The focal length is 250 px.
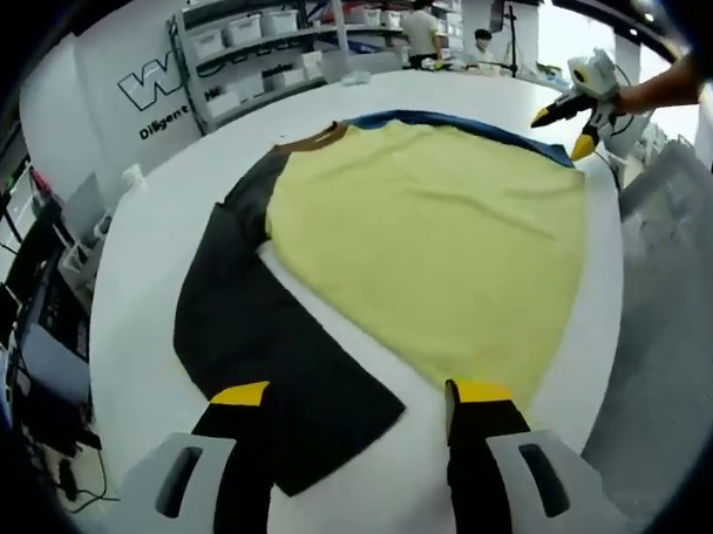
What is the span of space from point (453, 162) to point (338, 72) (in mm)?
2061

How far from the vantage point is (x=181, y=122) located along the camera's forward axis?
1647 millimetres

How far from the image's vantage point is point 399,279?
18.0 cm

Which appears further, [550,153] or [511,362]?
[550,153]

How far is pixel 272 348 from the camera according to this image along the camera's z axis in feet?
0.510

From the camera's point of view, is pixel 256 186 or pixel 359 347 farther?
pixel 256 186

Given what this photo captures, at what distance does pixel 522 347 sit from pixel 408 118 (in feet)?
1.358

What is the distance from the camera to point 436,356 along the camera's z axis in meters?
0.138

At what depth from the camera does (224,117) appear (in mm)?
1526

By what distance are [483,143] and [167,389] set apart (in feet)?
1.613

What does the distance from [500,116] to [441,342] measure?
55.6 cm

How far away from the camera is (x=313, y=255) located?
20.6 cm

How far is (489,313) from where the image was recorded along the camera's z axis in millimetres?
150

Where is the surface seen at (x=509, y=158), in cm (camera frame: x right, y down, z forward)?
(21.6, -15.6, 28.1)

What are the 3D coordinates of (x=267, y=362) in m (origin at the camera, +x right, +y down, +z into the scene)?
(-0.059, 0.063, 0.149)

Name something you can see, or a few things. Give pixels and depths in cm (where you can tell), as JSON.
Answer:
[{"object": "shirt", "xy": [432, 237], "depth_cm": 20.2}, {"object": "white round worktop", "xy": [148, 272]}]

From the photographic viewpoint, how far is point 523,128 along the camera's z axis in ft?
1.225
